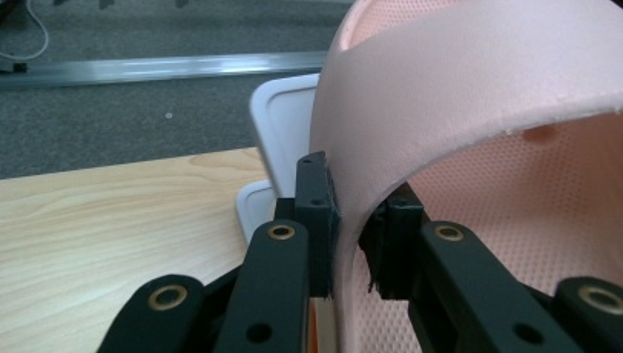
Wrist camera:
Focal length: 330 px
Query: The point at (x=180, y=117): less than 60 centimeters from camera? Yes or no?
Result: No
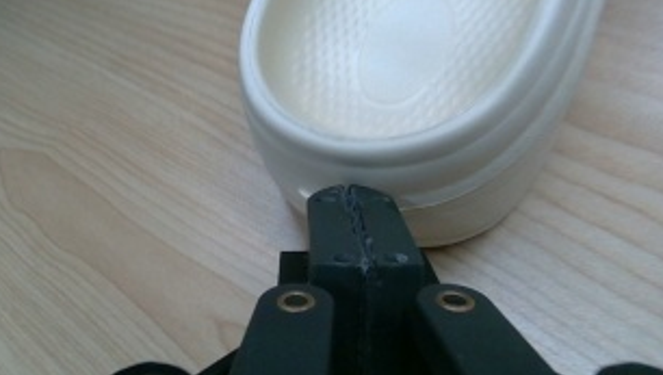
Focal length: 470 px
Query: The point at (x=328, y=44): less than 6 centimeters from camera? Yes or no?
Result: No
